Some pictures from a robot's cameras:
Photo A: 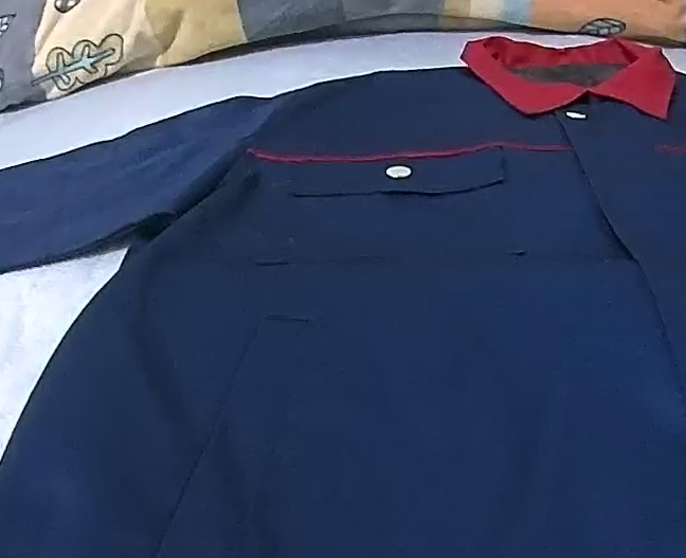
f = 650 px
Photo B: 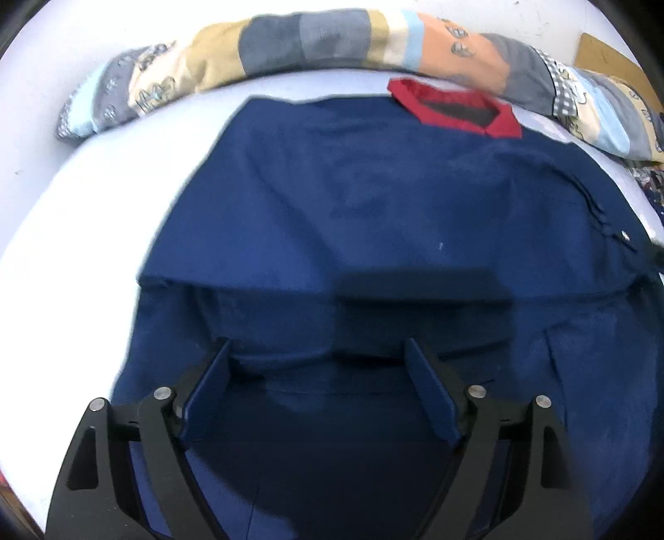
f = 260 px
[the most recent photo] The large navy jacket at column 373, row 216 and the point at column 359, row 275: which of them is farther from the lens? large navy jacket at column 373, row 216
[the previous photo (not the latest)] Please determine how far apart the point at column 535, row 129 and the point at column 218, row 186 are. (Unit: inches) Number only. 8.1
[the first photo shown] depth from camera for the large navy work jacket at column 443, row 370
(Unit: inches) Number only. 9.1
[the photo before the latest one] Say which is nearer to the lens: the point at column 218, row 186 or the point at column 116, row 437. point at column 116, row 437
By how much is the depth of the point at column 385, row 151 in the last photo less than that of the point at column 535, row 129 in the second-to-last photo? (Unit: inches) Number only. 9.0
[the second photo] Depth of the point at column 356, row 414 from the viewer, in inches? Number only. 4.0
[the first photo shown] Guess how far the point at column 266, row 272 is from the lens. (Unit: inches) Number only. 11.6
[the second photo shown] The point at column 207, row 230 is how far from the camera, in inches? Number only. 5.8
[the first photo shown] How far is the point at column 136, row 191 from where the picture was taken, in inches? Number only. 16.2
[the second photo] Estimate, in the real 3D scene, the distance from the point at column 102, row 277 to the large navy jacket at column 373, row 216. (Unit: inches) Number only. 10.7
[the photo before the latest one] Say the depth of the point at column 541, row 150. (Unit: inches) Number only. 15.1
